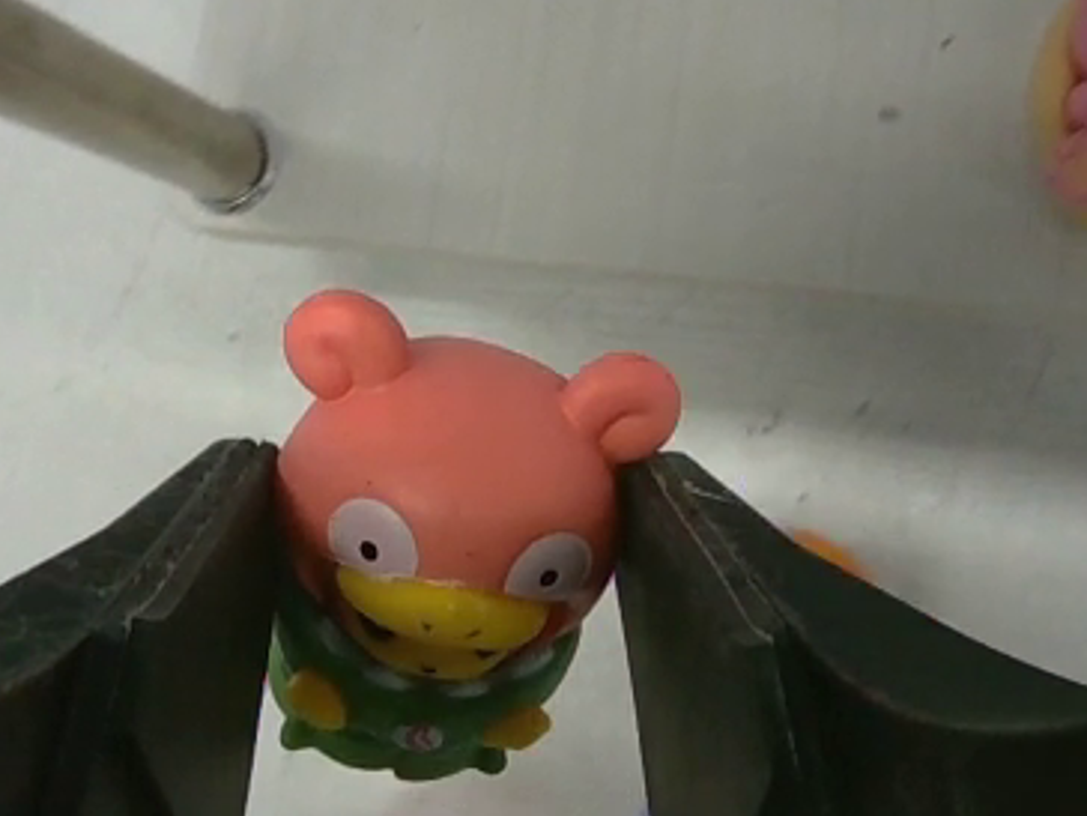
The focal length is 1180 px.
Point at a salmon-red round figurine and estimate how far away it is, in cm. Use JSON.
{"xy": [449, 488], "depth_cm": 12.4}
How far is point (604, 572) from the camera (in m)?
0.135
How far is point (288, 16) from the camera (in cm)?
33.3
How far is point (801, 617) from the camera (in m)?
0.087
